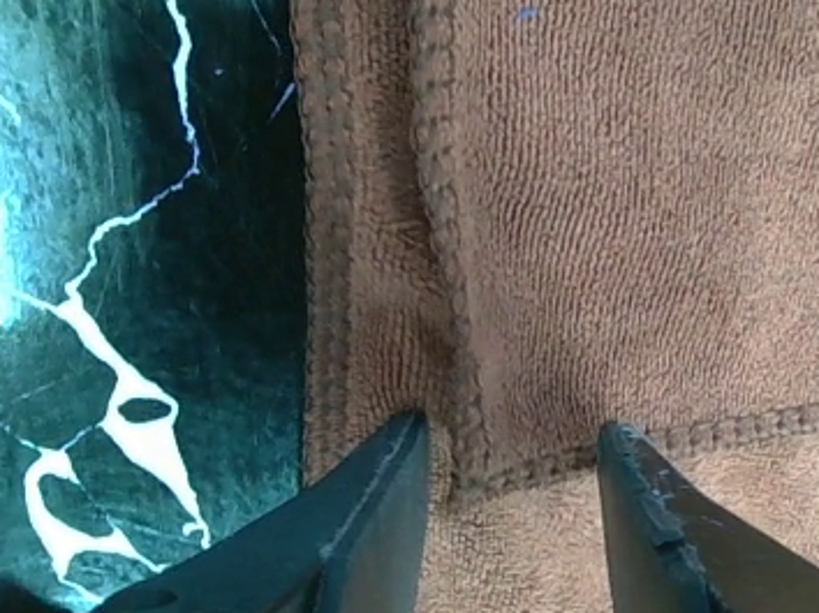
Which way is the brown towel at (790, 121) from the gripper, left or right?

right

Depth estimate for the brown towel, please. Report lengths in millimeters. Digits only.

150

